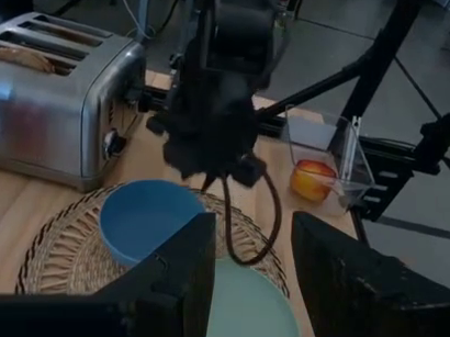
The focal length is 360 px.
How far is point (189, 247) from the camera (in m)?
0.08
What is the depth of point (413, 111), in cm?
340.1
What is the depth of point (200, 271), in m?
0.07
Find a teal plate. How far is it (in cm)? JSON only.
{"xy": [251, 328], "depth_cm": 46.7}
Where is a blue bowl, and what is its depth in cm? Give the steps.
Position in the image: (152, 206)
Edge pixels: (105, 243), (178, 185)
Size in the image = sqrt((178 - 105)**2 + (243 - 185)**2) = 93 px
Actual size ~ 13.6 cm
Depth = focal length * actual size / size in the image = 360 * 13.6 / 93 = 52.6 cm
